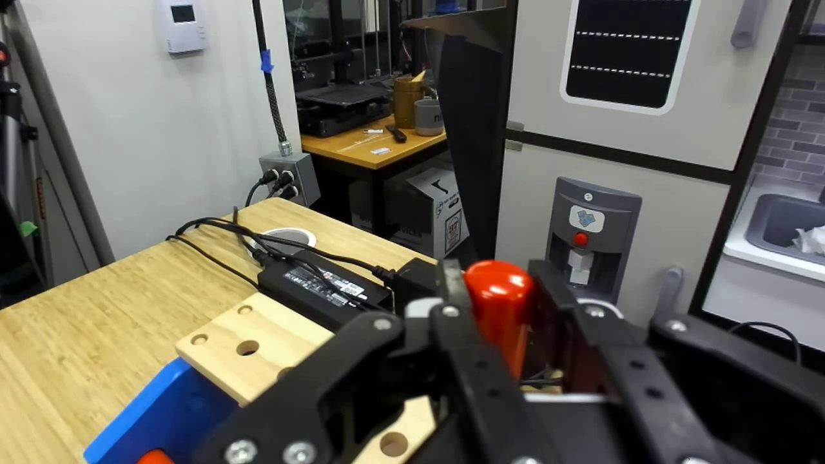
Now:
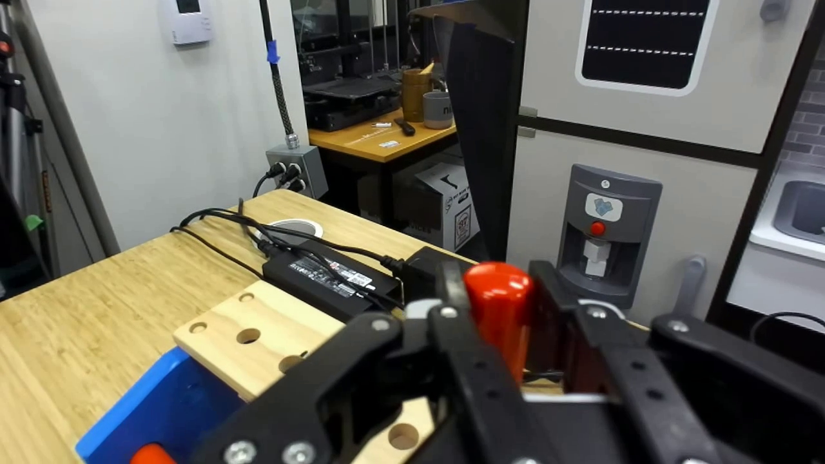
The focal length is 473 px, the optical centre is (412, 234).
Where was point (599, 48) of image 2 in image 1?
[582, 67]
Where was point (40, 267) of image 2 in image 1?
[36, 274]
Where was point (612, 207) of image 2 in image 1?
[595, 219]
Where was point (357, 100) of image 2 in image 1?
[349, 107]
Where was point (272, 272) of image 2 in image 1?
[268, 281]
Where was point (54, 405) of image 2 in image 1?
[56, 412]
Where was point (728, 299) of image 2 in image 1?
[704, 308]
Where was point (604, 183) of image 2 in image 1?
[587, 196]
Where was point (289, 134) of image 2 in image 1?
[282, 141]
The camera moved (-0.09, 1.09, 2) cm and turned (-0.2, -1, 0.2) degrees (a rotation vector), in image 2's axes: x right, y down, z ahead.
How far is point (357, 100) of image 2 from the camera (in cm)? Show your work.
Match in image 1: (349, 107)
Lens distortion: small
Corrected for the turn = (349, 107) rotated by (0.2, 1, -0.2) degrees = (357, 106)
Disparity in y = 106 - 100 = 6 px, too small to triangulate
Depth by eye: about 136.3 cm
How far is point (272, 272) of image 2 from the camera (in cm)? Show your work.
Match in image 1: (268, 281)
Lens distortion: small
Corrected for the turn = (268, 281) rotated by (0.2, 1, -0.2) degrees = (277, 280)
Disparity in y = 280 - 272 = 8 px, too small to triangulate
Depth by eye: about 51.2 cm
